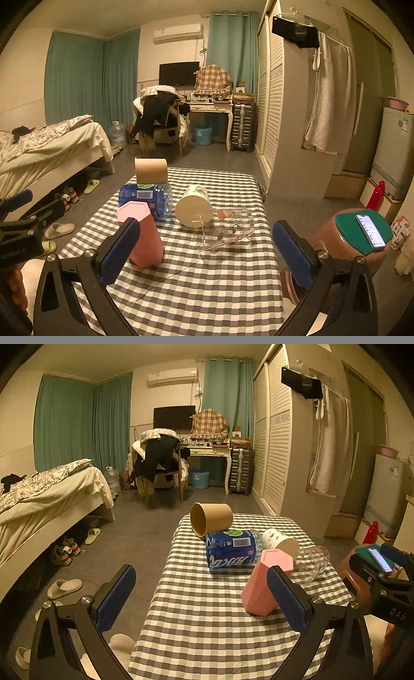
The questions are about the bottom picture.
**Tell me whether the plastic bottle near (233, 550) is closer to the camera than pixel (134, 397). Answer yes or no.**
yes

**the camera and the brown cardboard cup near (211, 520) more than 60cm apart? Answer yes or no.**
no

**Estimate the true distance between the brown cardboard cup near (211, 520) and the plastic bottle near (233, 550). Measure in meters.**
about 0.12m

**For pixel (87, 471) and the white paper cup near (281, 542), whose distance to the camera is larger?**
pixel (87, 471)

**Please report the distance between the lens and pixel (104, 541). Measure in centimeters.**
about 122cm

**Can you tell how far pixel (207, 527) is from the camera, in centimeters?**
about 38cm

